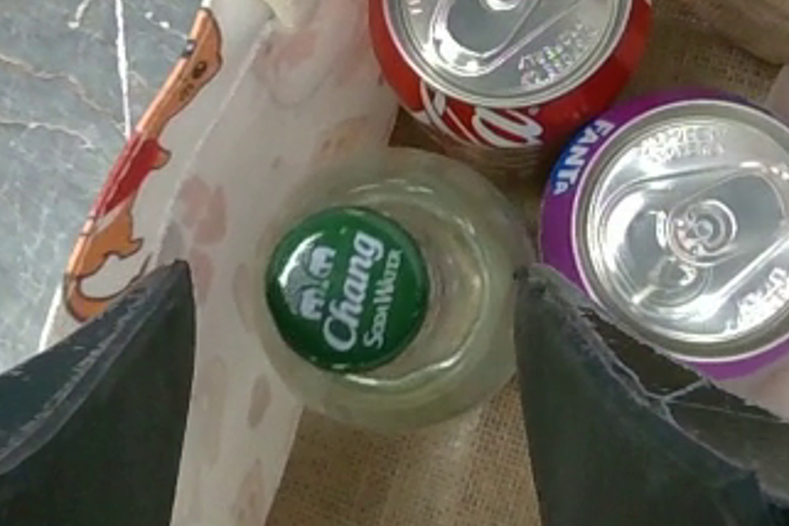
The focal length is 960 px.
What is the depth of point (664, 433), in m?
0.09
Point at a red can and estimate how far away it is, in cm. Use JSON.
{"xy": [507, 11], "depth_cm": 20.7}
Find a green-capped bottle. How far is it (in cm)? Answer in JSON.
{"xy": [394, 251], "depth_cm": 15.3}
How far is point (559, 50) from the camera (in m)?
0.20
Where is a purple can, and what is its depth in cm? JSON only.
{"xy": [694, 219], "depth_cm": 19.7}
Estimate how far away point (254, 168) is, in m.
0.23
